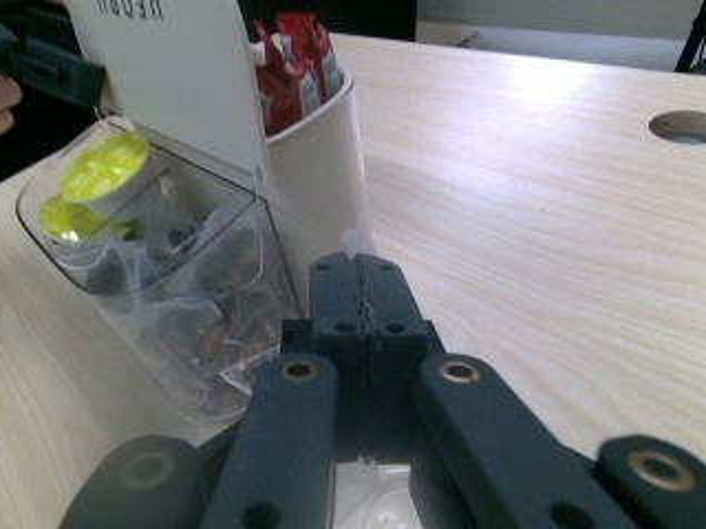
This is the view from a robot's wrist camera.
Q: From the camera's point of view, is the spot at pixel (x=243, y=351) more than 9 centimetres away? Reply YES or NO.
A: YES
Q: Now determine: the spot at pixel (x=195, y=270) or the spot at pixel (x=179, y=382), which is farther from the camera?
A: the spot at pixel (x=179, y=382)
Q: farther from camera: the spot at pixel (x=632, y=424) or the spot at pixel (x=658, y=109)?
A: the spot at pixel (x=658, y=109)
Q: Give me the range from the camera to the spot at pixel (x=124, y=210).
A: 23.9 centimetres
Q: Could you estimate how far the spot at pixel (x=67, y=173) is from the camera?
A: 24.7 centimetres
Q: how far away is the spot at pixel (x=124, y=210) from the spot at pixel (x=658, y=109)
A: 40.9 centimetres
